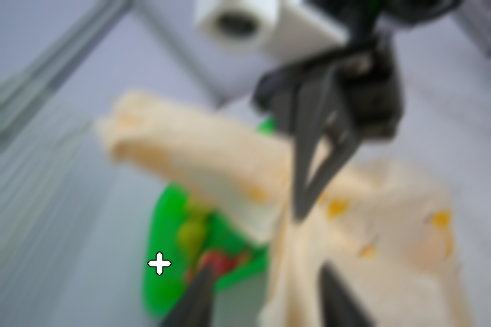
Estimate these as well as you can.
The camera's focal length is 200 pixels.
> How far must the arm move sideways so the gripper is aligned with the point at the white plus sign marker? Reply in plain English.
Approximately 21.8 centimetres to the left.
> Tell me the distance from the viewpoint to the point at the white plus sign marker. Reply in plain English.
Somewhere near 41.4 centimetres.
